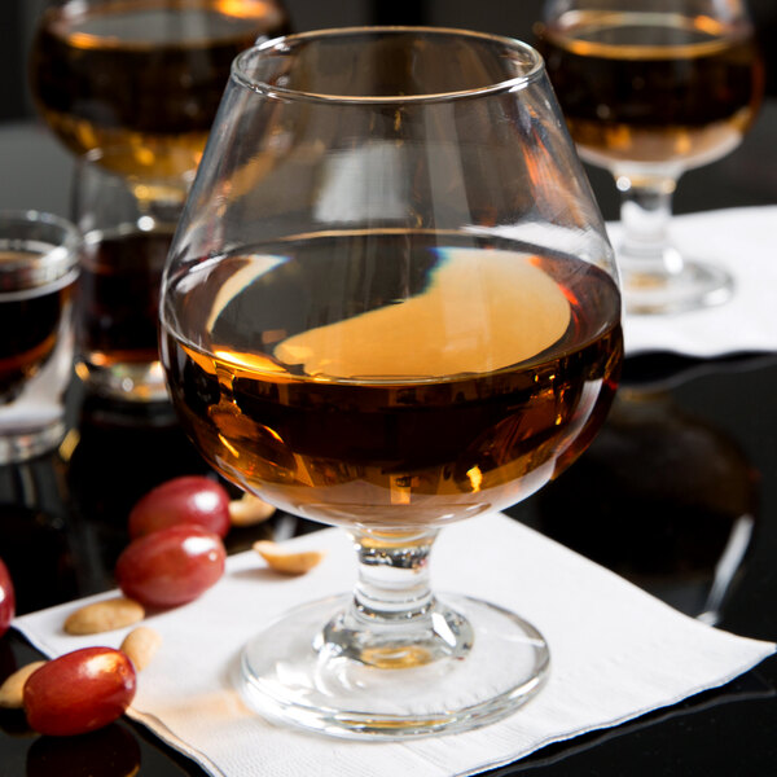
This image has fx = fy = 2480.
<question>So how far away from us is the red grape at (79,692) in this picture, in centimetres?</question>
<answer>48 centimetres</answer>
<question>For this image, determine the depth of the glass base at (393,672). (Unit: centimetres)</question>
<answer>50 centimetres</answer>
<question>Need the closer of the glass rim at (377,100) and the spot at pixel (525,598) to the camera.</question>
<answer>the glass rim at (377,100)</answer>
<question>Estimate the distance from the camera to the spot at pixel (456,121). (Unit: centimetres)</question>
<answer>45 centimetres</answer>
